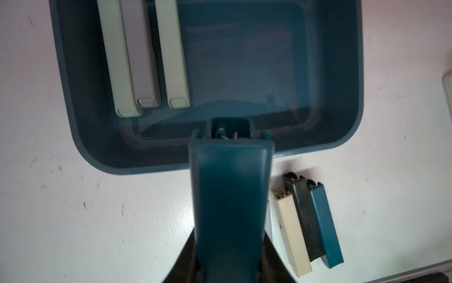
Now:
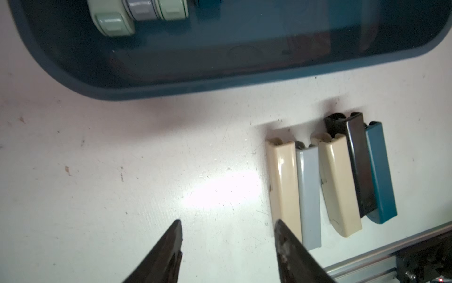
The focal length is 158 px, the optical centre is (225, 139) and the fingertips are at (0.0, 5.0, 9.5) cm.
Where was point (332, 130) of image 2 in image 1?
[286, 187]
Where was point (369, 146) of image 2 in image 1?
[314, 202]
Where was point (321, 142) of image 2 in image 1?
[276, 196]
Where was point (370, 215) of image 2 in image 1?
[322, 259]
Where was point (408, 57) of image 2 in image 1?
[330, 147]
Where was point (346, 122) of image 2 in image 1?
[292, 184]
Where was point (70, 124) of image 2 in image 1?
[91, 172]
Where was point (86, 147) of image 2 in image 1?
[100, 189]
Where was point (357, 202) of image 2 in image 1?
[306, 248]
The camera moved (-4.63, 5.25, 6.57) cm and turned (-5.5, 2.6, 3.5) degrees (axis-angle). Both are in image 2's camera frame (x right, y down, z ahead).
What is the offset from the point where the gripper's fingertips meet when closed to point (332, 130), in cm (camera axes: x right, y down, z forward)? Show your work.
Same point in image 1: (286, 187)
Lens distortion: small
With the camera's turn undone = (286, 187) rotated by (5.5, -2.6, -3.5) degrees = (279, 167)
Parallax in x = 279 - 332 = -53 px
Pixels from centre = 279 - 225 = 54 px
Depth = (focal length * move right - pixels from centre * move ahead) / parallax = (158 * (-4.63) - 54 * 6.57) / (-53) = (-731.54 - 354.78) / (-53) = -1086.32 / (-53) = 20.5 cm
Right of the camera = (x - centre x) * depth / focal length = (332 - 225) * 20.5 / 158 = 13.9 cm
Down from the camera = (y - centre y) * depth / focal length = (130 - 139) * 20.5 / 158 = -1.2 cm
From the fingertips = (right, down, depth) - fingertips = (13.9, -1.2, 20.5) - (0.0, 5.0, 9.5) = (13.9, -6.2, 11.0) cm
Between the fingers? no
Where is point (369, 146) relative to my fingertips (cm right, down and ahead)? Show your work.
Same point in image 1: (314, 202)
Lens distortion: small
With the camera's turn undone = (314, 202) rotated by (5.5, -2.6, -3.5) degrees = (305, 179)
Parallax in x = 305 - 369 = -64 px
Pixels from centre = 305 - 225 = 80 px
Depth = (focal length * move right - pixels from centre * move ahead) / parallax = (158 * (-4.63) - 80 * 6.57) / (-64) = (-731.54 - 525.6) / (-64) = -1257.14 / (-64) = 19.6 cm
Right of the camera = (x - centre x) * depth / focal length = (369 - 225) * 19.6 / 158 = 17.9 cm
Down from the camera = (y - centre y) * depth / focal length = (146 - 139) * 19.6 / 158 = 0.9 cm
From the fingertips = (right, down, depth) - fingertips = (17.9, 0.9, 19.6) - (0.0, 5.0, 9.5) = (17.9, -4.1, 10.1) cm
Between the fingers? no
